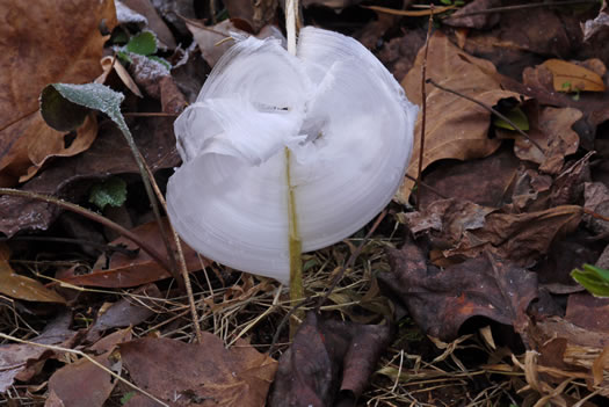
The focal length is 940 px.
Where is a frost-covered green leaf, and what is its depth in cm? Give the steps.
Location: (79, 101)
Endpoints: (41, 102), (121, 102)
Apparent size = 121 − 41 = 80 px
True size ≈ 3.3 cm
Depth = focal length × true size ÷ apparent size = 940 × 3.3 ÷ 80 = 38.8 cm
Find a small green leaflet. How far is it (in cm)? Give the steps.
Location: (108, 193)
Endpoints: (89, 198), (125, 187)
Apparent size = √((125 − 89)² + (198 − 187)²) = 38 px
True size ≈ 1.7 cm
Depth = focal length × true size ÷ apparent size = 940 × 1.7 ÷ 38 = 42.1 cm
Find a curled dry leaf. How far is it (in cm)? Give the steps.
Location: (451, 109)
Endpoints: (406, 201), (461, 50)
Apparent size = √((461 − 406)² + (201 − 50)²) = 161 px
True size ≈ 7.8 cm
Depth = focal length × true size ÷ apparent size = 940 × 7.8 ÷ 161 = 45.5 cm
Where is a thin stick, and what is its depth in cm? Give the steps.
Location: (423, 104)
Endpoints: (417, 206), (433, 5)
Apparent size = √((433 − 417)² + (206 − 5)²) = 202 px
True size ≈ 8.5 cm
Depth = focal length × true size ÷ apparent size = 940 × 8.5 ÷ 202 = 39.6 cm
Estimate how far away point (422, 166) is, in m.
0.442
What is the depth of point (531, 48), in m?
0.493
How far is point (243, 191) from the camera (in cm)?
33.8
